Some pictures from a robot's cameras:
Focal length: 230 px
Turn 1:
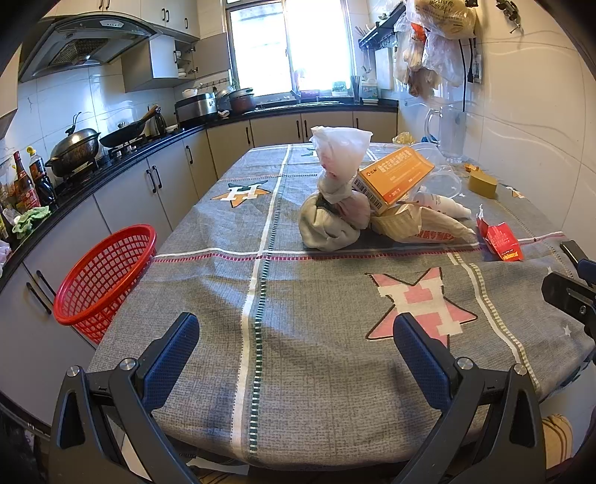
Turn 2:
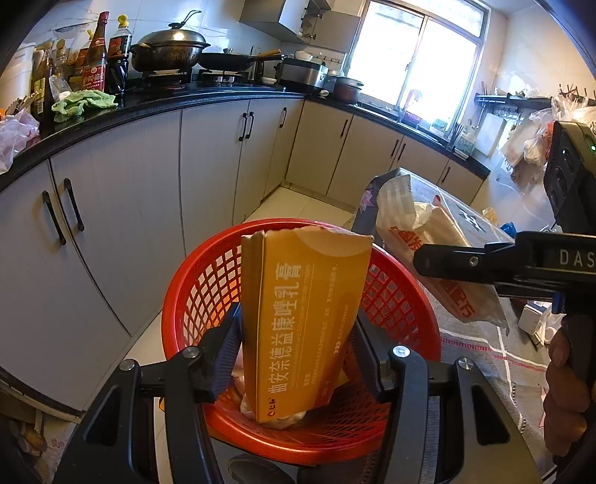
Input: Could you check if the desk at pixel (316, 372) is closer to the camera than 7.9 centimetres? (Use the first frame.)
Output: No
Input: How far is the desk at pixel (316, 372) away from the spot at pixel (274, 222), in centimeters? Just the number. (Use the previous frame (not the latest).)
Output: 19.5
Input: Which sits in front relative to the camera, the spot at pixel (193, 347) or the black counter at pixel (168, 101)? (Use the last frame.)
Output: spot at pixel (193, 347)
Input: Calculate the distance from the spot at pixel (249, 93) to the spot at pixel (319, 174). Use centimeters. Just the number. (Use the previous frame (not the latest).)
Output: 171.6
